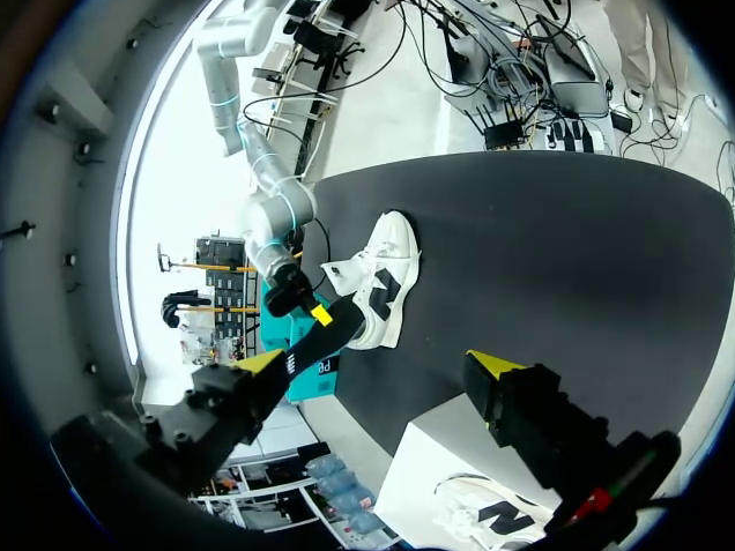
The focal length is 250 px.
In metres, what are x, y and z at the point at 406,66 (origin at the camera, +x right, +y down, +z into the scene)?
(0.324, -1.844, 1.535)

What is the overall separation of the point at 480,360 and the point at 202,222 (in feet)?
11.205

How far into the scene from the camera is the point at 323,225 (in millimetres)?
815

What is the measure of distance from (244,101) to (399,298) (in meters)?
3.674

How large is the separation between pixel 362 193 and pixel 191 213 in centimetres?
299.7

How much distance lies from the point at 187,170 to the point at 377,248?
128.87 inches

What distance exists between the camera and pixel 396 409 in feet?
1.624

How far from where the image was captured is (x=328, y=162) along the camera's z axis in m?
2.570

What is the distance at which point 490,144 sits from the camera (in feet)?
2.962

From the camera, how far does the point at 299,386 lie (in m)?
0.640

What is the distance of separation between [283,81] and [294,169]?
132.6 centimetres

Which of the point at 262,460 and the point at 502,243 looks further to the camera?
the point at 262,460

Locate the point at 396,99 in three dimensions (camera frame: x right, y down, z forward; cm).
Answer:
(23.5, -146.9, 164.0)

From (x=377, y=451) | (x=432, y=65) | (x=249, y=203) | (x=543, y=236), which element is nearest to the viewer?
(x=543, y=236)

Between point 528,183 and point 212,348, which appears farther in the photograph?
point 212,348

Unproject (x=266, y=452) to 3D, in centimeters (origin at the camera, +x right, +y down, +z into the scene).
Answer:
(-126.2, 218.7, 221.6)

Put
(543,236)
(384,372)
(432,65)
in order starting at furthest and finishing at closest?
(432,65), (384,372), (543,236)

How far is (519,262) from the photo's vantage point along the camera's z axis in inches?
11.79

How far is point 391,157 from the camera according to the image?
169.7 centimetres

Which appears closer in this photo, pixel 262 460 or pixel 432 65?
pixel 432 65

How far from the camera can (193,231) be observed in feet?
8.381

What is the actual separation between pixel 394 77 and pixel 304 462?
13.803 feet

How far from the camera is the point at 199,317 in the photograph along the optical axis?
2.688 m
